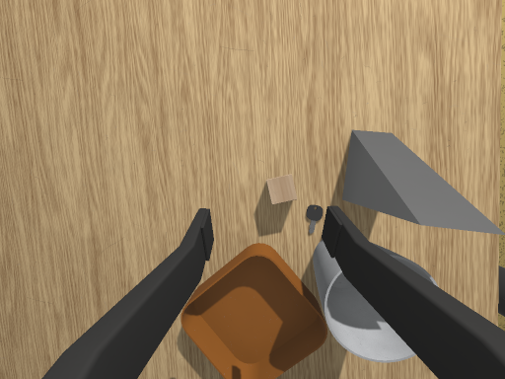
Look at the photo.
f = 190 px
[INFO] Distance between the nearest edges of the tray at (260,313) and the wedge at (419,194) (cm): 11
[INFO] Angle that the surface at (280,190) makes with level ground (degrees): 0
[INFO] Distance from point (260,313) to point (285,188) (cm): 18
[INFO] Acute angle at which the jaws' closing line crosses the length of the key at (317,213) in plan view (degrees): 79
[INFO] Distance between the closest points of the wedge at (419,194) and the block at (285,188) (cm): 6
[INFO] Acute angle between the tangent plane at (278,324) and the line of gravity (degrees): 90
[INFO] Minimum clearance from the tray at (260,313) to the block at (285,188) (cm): 6
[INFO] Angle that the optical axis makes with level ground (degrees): 83
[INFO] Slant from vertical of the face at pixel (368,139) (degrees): 34
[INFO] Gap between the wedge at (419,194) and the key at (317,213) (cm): 3
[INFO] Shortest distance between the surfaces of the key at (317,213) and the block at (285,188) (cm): 2
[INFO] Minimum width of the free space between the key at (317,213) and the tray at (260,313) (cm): 5
